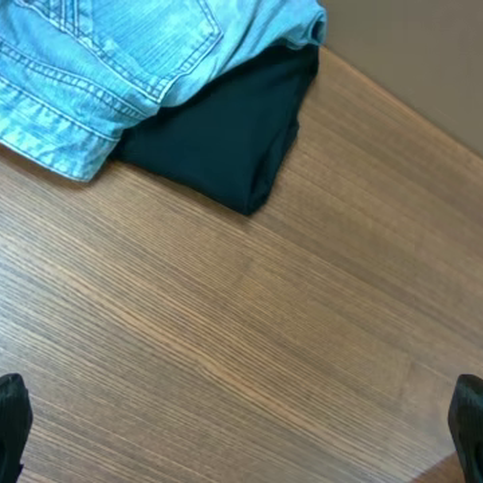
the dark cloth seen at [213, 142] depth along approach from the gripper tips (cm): 27
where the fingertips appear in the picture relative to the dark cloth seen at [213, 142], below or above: below
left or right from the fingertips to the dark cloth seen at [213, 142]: left
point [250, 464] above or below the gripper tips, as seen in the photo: below
